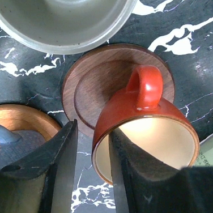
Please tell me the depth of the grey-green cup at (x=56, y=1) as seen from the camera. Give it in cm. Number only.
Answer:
13.3
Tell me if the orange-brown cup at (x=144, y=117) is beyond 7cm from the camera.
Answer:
Yep
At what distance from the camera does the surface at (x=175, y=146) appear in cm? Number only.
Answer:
14.5
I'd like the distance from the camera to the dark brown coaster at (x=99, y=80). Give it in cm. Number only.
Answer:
16.6
